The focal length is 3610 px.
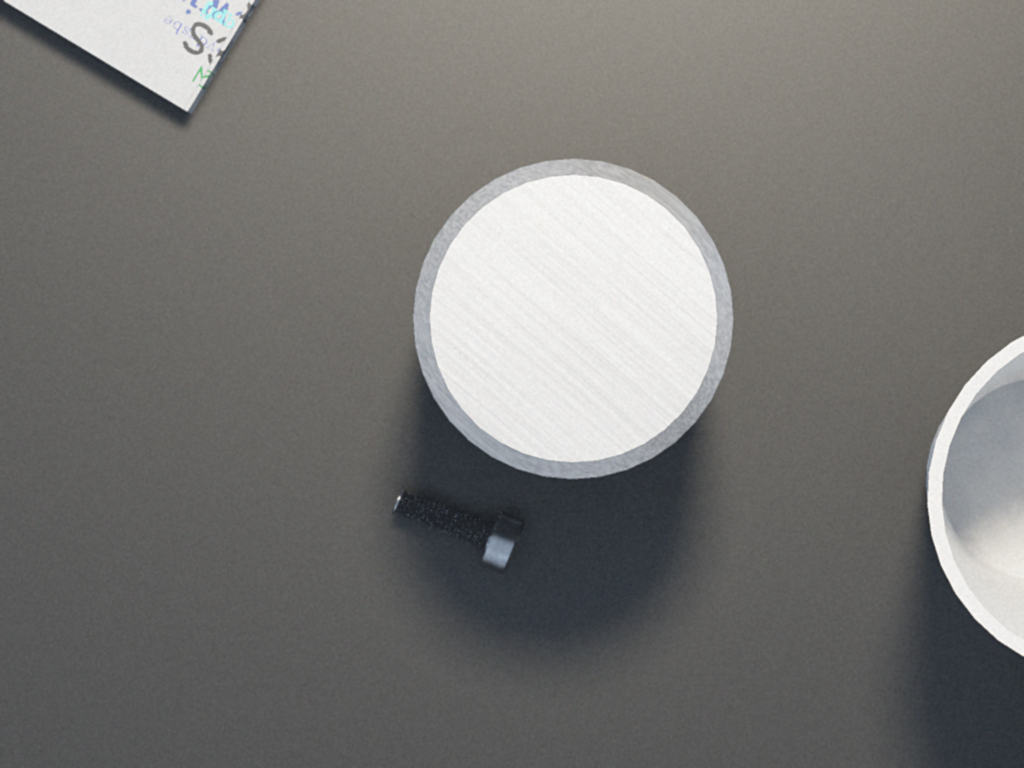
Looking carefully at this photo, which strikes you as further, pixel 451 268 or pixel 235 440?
pixel 235 440

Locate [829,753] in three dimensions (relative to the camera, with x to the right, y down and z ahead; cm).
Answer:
(8.3, 9.6, 94.3)

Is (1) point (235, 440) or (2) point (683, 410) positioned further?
(1) point (235, 440)

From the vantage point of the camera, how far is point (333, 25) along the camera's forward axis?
3.088 feet

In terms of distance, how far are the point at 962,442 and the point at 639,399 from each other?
138 mm

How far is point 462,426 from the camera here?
83.5 centimetres

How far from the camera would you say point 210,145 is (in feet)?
3.089

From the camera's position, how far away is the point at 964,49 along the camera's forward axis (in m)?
0.941

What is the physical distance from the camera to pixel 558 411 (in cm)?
83.2

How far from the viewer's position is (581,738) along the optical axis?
3.093 ft

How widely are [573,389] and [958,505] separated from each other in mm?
150

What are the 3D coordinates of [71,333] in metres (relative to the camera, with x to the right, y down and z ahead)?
(-0.115, -0.013, 0.942)

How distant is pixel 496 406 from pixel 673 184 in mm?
132

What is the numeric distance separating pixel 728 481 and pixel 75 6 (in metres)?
0.209

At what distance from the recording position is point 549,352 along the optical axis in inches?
32.75

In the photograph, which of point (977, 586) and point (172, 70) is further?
point (172, 70)

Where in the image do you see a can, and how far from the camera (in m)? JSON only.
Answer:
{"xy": [573, 318], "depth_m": 0.832}

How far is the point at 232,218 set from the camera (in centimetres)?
94.2
